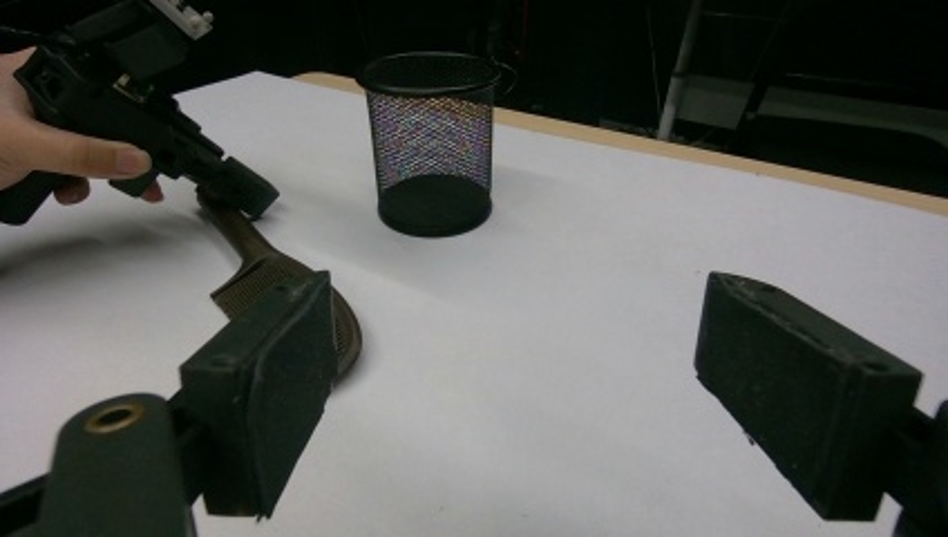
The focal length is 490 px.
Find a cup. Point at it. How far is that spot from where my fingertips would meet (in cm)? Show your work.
Where the fingertips would meet: pixel (511, 304), depth ≈ 11.2 cm
Cup: pixel (430, 88), depth ≈ 29.5 cm
Ahead = object depth - fingertip depth = 29.5 - 11.2 = 18.3 cm
Right of the fingertips ≈ -3.4 cm
Down from the fingertips ≈ -11.8 cm
Total distance = √(ahead² + right² + down²) = √(18.3² + (-3.4)² + (-11.8)²) = 22.0 cm
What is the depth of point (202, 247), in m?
0.314
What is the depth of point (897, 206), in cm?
35.9
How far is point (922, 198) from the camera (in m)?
0.402
